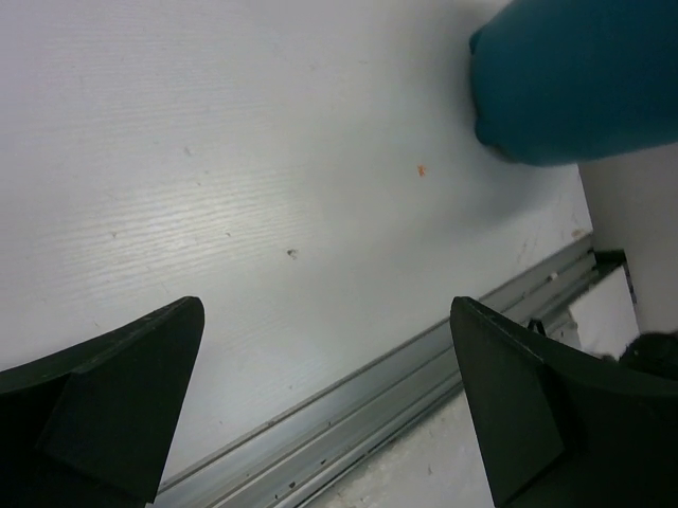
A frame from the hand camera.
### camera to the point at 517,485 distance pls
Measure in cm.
Roughly 9.5 centimetres.

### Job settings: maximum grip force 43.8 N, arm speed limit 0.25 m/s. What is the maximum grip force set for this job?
43.8 N

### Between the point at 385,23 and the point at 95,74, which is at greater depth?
The point at 385,23.

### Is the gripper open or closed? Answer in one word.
Open

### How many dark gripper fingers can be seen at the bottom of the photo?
Two fingers

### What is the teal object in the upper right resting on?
The teal object is resting on a white, slightly marked surface.

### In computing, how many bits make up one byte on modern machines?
Eight bits

